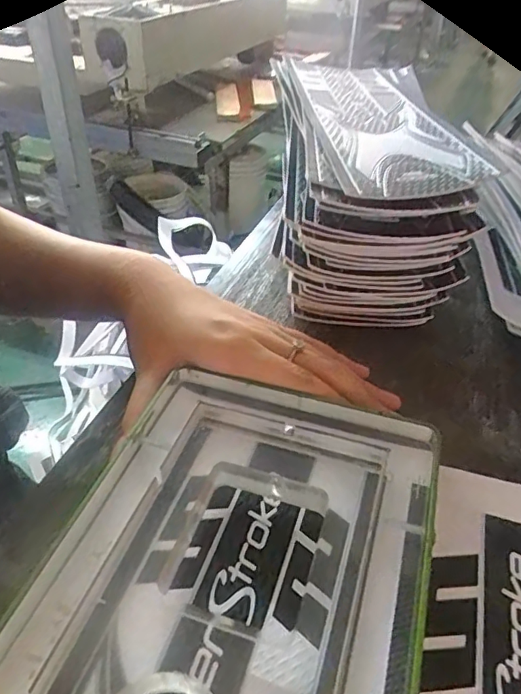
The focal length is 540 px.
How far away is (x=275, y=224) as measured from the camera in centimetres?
43.7

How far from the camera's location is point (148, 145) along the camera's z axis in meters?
1.692

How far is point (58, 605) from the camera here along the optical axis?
195mm

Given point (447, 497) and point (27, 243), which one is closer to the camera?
point (447, 497)

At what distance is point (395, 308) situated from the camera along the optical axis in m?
0.338

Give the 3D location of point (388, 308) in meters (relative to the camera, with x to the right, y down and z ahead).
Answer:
(0.080, -0.024, 0.339)

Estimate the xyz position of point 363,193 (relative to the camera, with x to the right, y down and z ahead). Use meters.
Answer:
(0.053, -0.079, 0.279)

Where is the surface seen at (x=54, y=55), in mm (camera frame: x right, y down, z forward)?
(-357, -505, 939)

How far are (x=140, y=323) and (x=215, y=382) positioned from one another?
5.7 cm

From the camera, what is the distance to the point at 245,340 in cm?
27.9

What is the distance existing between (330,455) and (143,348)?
0.377ft

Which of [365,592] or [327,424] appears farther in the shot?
[327,424]

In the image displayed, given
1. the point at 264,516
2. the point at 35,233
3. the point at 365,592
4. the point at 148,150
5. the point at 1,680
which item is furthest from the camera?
the point at 148,150

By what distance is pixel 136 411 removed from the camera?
26.1 centimetres

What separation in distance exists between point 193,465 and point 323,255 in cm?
14.2

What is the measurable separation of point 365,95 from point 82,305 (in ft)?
0.876

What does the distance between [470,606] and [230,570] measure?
9.5 centimetres

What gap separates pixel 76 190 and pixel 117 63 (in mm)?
817

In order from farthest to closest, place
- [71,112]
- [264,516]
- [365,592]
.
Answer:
[71,112]
[264,516]
[365,592]

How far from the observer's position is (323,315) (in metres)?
0.348

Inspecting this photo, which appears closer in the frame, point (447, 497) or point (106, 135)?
point (447, 497)

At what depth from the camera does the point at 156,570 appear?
213mm

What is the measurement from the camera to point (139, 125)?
1.691 meters
